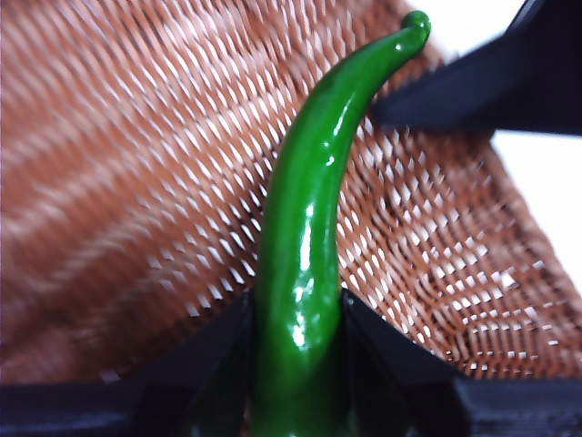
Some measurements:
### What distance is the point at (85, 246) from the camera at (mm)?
144 millimetres.

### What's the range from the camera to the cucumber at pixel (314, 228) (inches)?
I'd say 4.5 inches.

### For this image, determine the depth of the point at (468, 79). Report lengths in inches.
Its depth is about 6.7 inches.

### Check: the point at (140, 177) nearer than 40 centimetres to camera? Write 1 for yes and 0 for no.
1

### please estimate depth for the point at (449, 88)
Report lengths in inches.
6.8 inches, roughly.

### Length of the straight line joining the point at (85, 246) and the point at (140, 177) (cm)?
I'd say 3.2 centimetres.

